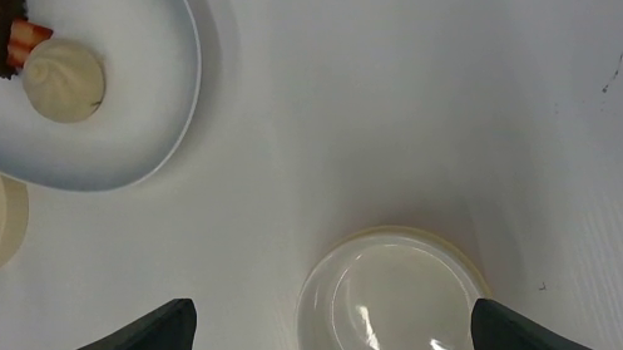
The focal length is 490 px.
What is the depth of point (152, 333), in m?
0.116
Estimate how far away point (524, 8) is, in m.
0.291
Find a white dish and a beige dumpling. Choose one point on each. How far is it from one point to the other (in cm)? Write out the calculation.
White dish: at (384, 312), depth ≈ 32.2 cm
Beige dumpling: at (63, 74), depth ≈ 34.1 cm
Offset in the image plane ≈ 27.7 cm
Depth offset = 34.1 - 32.2 = 1.9 cm
Straight-line distance = √(offset in the image plane² + depth offset²) = √(27.7² + 1.9²) = 27.8 cm
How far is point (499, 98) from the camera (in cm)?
29.9
